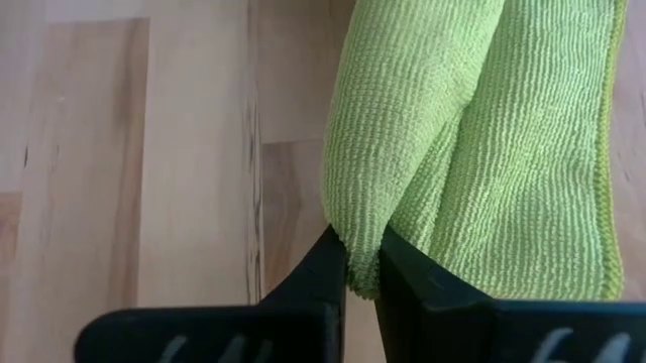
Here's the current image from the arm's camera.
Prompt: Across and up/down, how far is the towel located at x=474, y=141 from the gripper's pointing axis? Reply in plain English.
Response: The alignment correction needed for the towel located at x=474, y=141 in the end effector's frame is 0.045 meters to the right and 0.028 meters up.

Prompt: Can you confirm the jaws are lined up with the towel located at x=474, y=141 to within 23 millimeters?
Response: No.

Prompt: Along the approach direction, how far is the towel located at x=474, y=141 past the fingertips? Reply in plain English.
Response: Along the gripper's pointing direction, the towel located at x=474, y=141 lies ahead of the fingertips by 0.022 meters.

